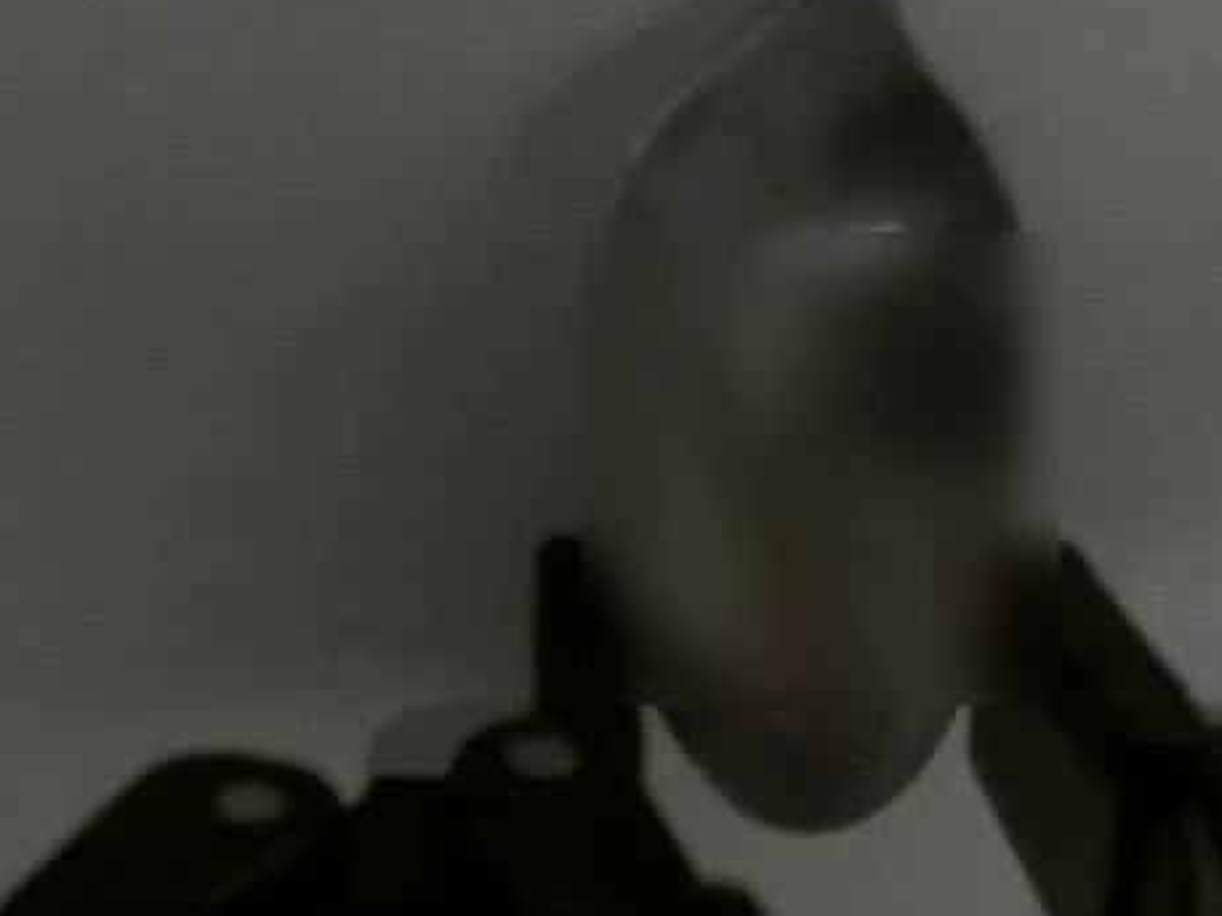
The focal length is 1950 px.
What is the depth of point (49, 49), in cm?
14.8
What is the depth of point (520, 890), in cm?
10.6
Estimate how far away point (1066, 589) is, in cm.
15.7
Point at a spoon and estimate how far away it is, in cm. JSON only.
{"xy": [834, 121], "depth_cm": 15.2}
